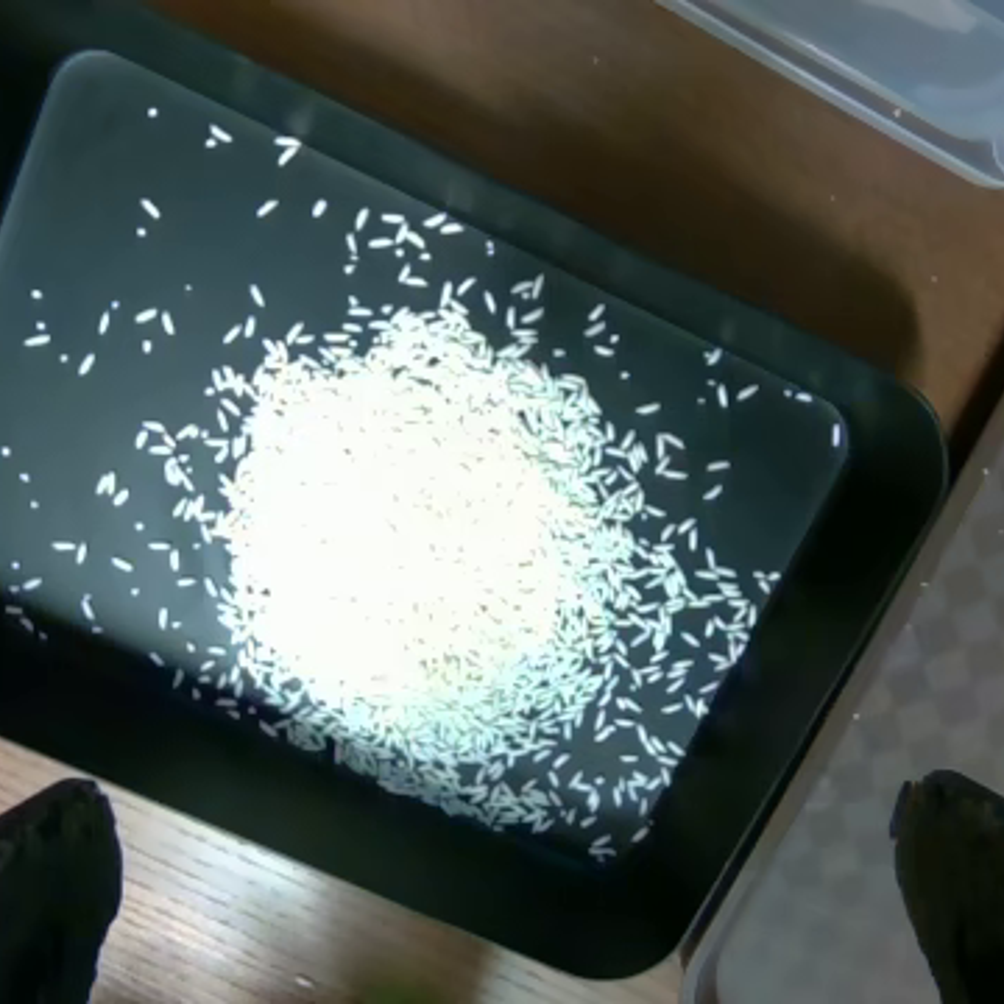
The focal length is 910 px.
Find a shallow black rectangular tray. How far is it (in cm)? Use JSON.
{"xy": [589, 918], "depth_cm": 27.7}
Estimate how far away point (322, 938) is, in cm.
30.2
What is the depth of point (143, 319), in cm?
25.6
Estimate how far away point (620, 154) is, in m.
0.250
